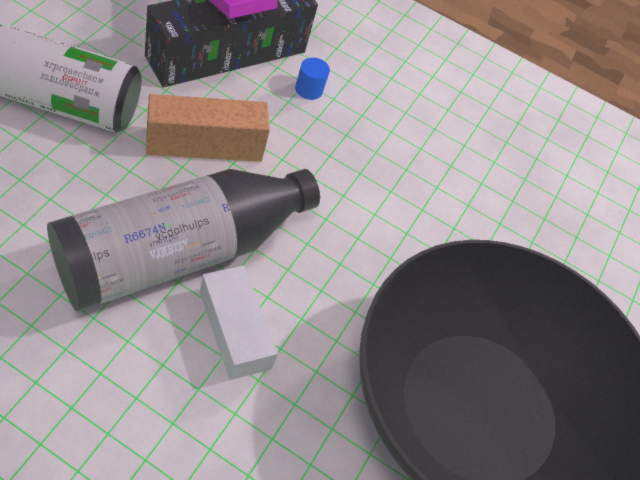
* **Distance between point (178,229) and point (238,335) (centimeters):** 7.9
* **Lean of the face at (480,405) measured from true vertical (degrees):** 90
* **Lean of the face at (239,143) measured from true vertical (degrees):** 0
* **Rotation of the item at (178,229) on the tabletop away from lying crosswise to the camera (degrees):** 29
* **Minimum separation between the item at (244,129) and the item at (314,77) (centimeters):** 5.9
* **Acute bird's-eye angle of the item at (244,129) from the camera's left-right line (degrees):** 6
